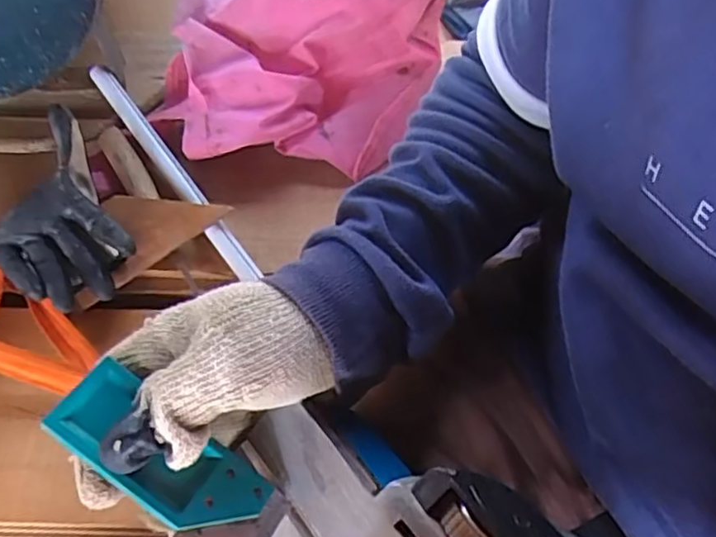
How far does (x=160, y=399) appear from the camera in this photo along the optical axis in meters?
0.278

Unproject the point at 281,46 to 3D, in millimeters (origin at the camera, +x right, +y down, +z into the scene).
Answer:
(-81, -232, 679)

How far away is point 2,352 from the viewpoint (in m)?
0.540

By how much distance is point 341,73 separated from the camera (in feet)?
2.226

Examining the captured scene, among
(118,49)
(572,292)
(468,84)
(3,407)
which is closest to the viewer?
(572,292)

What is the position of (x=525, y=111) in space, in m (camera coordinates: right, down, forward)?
(0.095, -0.089, 0.371)

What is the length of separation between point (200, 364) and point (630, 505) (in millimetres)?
216

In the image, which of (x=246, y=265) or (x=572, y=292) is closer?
(x=572, y=292)

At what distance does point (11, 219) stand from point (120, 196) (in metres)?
0.096

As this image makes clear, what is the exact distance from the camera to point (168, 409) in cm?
27.6

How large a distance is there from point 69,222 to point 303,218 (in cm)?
21.5

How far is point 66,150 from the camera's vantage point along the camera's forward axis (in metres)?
0.611

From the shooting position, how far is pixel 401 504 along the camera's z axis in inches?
10.81

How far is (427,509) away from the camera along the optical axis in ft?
0.890

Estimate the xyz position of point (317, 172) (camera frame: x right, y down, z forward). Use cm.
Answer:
(-4.2, -9.8, 66.2)

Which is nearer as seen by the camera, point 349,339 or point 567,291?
point 349,339

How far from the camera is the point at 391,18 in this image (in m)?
0.641

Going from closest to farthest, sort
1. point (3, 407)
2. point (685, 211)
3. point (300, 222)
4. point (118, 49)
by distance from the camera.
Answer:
point (685, 211) → point (3, 407) → point (300, 222) → point (118, 49)

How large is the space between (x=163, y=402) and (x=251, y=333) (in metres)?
0.047

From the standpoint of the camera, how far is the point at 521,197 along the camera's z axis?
37.6cm

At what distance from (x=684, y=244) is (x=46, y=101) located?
684 mm

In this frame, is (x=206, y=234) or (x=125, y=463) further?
(x=206, y=234)

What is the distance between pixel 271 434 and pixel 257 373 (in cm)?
4.5
